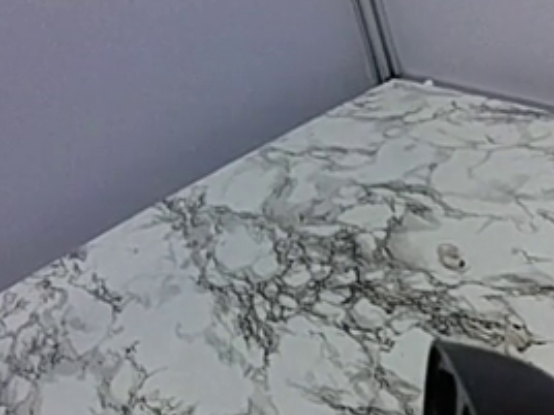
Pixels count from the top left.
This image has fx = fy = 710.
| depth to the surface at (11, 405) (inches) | 22.1 |
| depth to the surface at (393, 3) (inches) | 36.7 |
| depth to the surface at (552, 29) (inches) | 27.6 |
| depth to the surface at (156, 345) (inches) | 22.5 |
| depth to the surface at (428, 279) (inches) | 20.8 |
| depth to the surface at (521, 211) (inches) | 22.4 |
